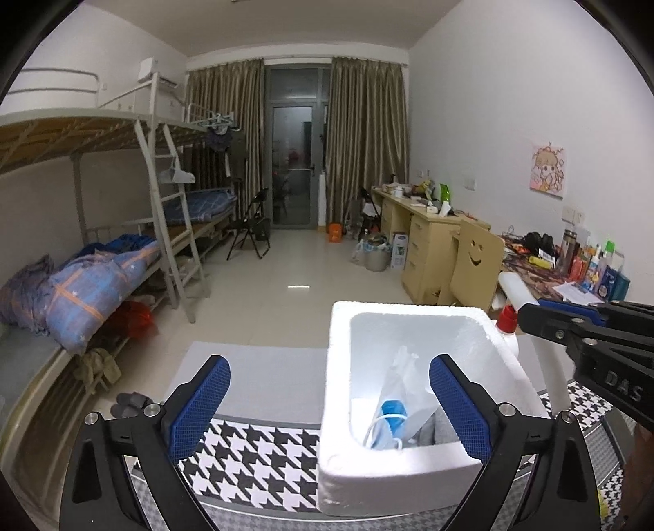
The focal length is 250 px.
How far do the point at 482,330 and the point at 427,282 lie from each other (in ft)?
5.46

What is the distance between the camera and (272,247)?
3084 millimetres

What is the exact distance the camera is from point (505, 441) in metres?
0.05

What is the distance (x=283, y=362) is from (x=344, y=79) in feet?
12.42

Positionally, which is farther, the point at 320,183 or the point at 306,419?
the point at 320,183

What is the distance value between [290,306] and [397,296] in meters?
0.91

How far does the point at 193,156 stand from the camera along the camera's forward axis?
9.923 ft

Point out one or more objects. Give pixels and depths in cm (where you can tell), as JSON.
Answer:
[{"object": "houndstooth cloth", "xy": [261, 454], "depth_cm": 24.5}, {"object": "clear plastic bag", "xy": [403, 387]}, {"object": "white foam box", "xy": [413, 469], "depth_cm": 10.4}, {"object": "blue face mask", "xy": [386, 428], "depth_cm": 17.9}]

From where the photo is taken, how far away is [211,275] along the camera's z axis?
2.34 meters

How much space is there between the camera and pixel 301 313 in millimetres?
1843

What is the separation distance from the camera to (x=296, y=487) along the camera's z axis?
209 millimetres

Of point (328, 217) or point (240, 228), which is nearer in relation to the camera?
point (240, 228)

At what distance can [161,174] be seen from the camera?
4.619 feet

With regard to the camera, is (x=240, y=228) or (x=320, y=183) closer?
(x=240, y=228)

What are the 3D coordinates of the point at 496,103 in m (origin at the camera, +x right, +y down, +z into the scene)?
(1.282, -1.384, 1.224)

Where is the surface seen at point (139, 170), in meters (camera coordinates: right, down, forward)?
(-2.221, -1.340, 2.099)

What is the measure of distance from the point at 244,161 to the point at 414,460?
3.64 metres

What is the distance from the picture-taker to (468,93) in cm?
152.5
